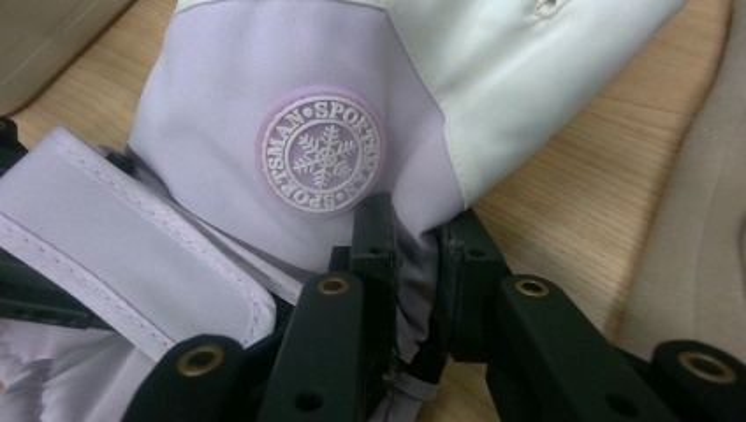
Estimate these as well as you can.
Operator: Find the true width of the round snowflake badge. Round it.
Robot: The real width of the round snowflake badge is roughly 3cm.
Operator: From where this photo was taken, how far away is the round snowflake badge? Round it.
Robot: The camera sees the round snowflake badge at a depth of 9cm.
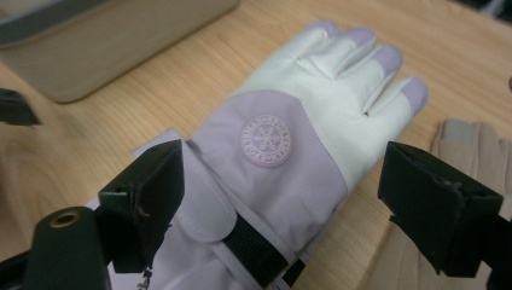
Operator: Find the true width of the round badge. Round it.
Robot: The real width of the round badge is roughly 3cm.
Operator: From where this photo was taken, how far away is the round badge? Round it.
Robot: The camera sees the round badge at a depth of 14cm.
